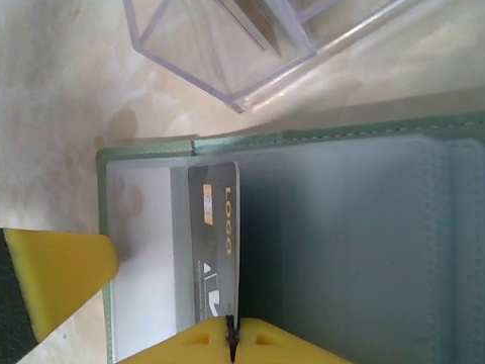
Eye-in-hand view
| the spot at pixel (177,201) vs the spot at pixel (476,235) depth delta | 6.3 cm. |
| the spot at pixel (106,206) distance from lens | 17.6 cm. |
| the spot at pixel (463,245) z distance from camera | 7.8 cm. |
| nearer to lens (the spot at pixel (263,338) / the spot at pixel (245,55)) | The spot at pixel (263,338). |
